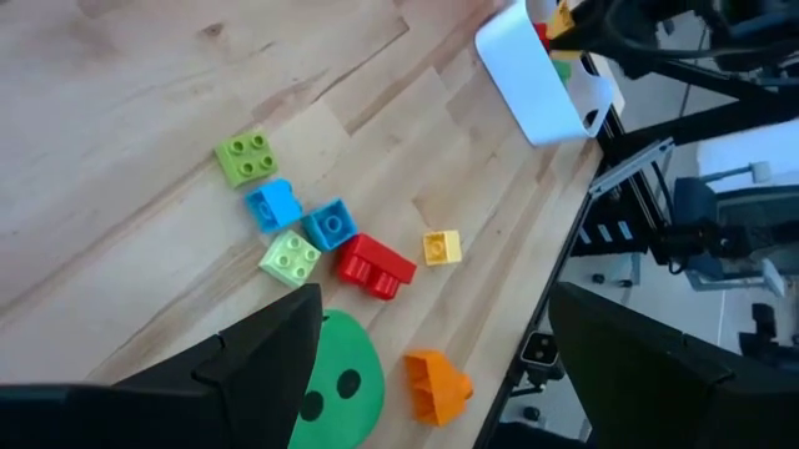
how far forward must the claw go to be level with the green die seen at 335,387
Around 0.099 metres to go.
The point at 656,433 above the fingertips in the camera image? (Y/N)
N.
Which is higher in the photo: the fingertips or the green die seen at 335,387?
In the photo, the fingertips appear higher than the green die seen at 335,387.
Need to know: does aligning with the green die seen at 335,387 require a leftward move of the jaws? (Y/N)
Y
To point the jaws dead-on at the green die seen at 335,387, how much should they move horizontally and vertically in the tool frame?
Go 0.051 metres to the left and 0.118 metres down.
